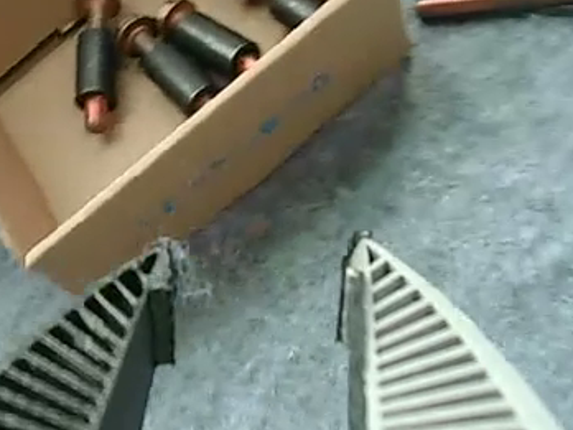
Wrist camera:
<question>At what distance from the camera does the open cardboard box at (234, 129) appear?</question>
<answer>9.8 in</answer>
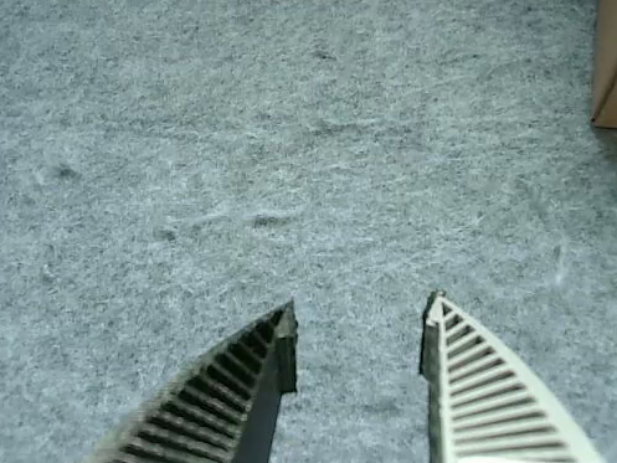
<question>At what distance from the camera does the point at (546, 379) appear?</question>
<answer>6.2 in</answer>
